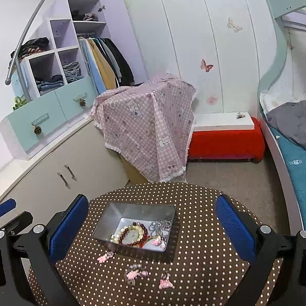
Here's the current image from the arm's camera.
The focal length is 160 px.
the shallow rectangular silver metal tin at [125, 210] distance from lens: 33 centimetres
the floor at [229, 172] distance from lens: 130 centimetres
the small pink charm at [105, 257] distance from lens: 27 centimetres
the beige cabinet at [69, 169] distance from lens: 86 centimetres
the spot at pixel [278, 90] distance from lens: 107 centimetres
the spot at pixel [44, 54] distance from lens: 71 centimetres
